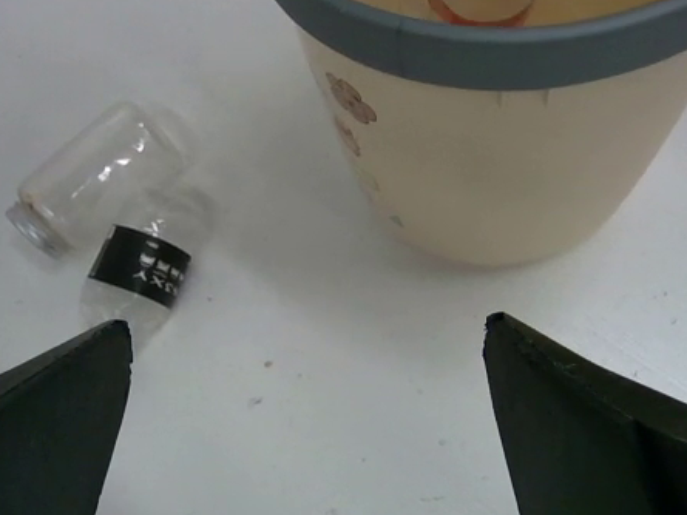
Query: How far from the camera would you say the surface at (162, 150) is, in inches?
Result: Depth: 19.8 inches.
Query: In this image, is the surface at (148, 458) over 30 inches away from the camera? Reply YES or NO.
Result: NO
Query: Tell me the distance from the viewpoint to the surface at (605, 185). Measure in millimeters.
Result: I'd estimate 322 millimeters.
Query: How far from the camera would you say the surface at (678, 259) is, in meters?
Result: It's about 0.406 meters away.
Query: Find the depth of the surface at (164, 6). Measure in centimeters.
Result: The surface at (164, 6) sits about 58.9 centimeters away.
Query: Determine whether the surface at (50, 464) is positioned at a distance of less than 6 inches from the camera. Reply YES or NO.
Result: YES
